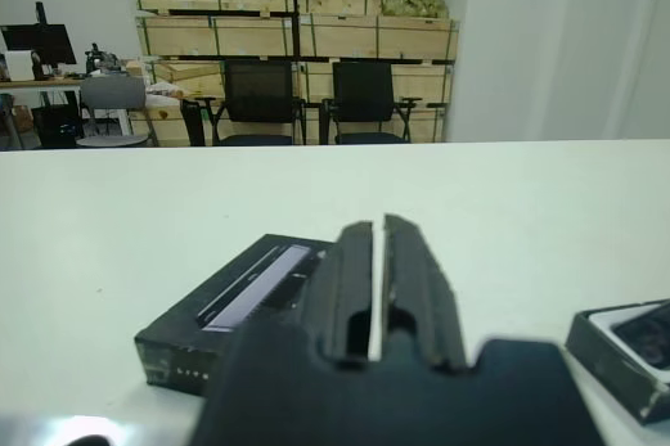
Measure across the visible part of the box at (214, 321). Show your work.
Actual size ≈ 11.2 cm
Edge pixels: (149, 383), (302, 239)
Apparent size = √((302 − 149)² + (383 − 239)²) = 210 px
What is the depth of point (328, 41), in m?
2.575
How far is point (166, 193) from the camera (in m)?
0.389
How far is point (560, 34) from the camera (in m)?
2.495
